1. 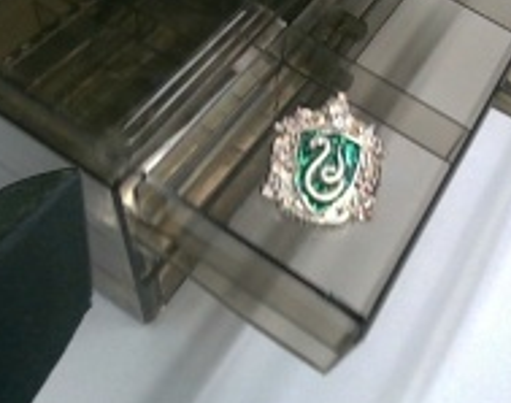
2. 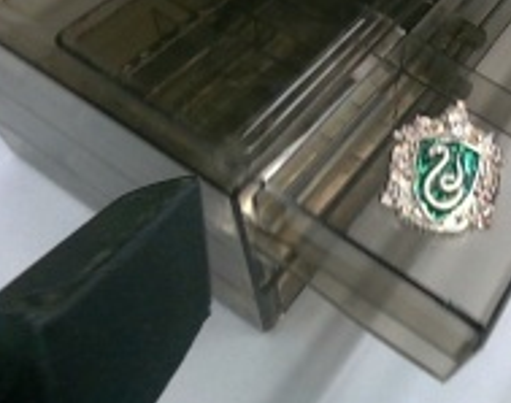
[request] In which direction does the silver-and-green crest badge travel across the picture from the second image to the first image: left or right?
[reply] left
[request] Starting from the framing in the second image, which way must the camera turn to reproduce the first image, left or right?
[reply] right
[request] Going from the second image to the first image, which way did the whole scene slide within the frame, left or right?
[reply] left
